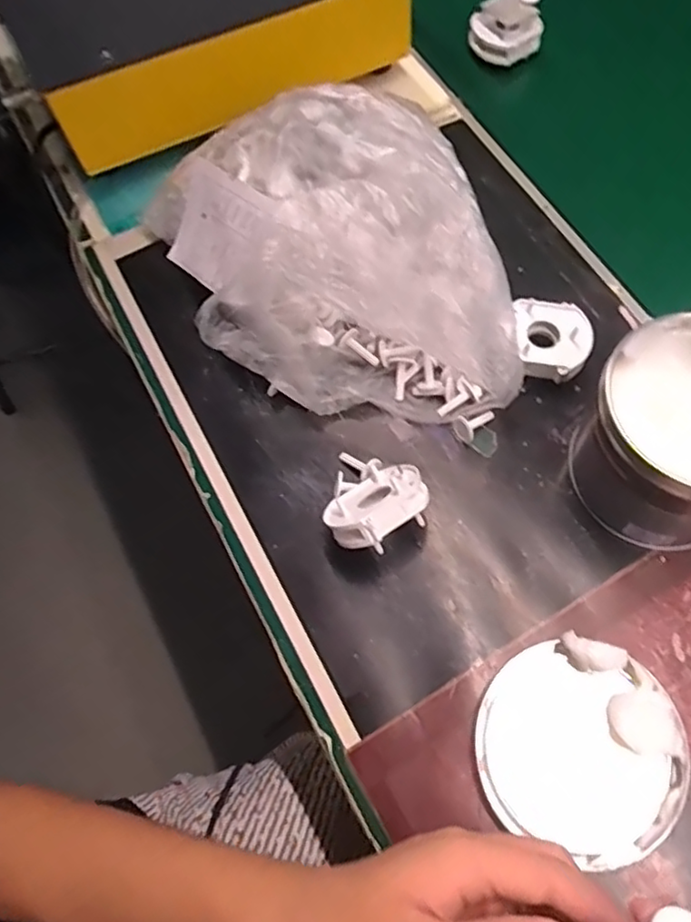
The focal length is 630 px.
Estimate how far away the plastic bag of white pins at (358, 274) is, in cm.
47.5
